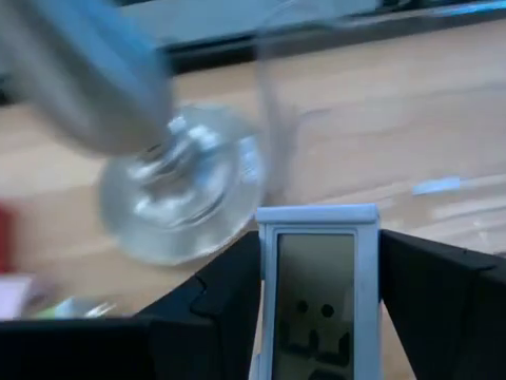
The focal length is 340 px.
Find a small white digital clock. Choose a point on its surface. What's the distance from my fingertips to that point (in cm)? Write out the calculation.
Where the fingertips would meet: pixel (323, 247), depth ~ 10.9 cm
Small white digital clock: pixel (317, 238), depth ~ 9.3 cm
Forward = object depth - fingertip depth = 9.3 - 10.9 = -1.6 cm
Right of the fingertips ~ -0.3 cm
Down from the fingertips ~ -0.5 cm
Total distance = sqrt(forward**2 + right**2 + down**2) = sqrt((-1.6)**2 + (-0.3)**2 + (-0.5)**2) = 1.7 cm
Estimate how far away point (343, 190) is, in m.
0.274
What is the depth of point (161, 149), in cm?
19.0
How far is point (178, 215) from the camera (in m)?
0.231
